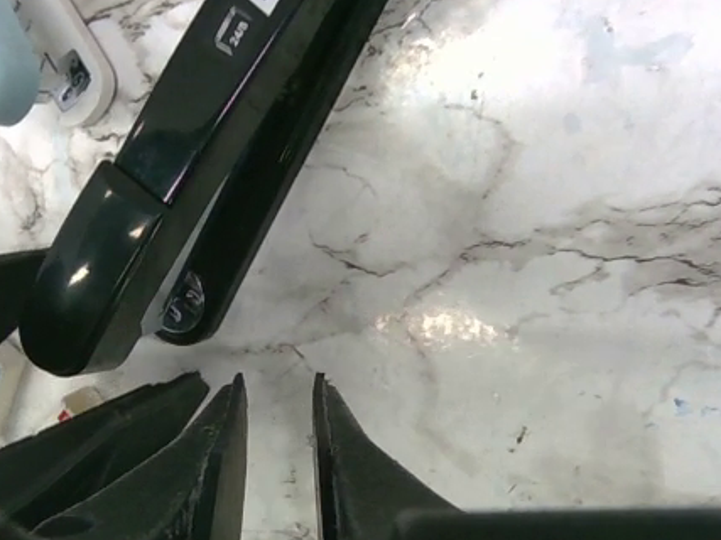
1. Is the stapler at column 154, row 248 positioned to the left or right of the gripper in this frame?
Left, that's it.
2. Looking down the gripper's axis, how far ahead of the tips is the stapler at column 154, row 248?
About 48 mm along the axis.
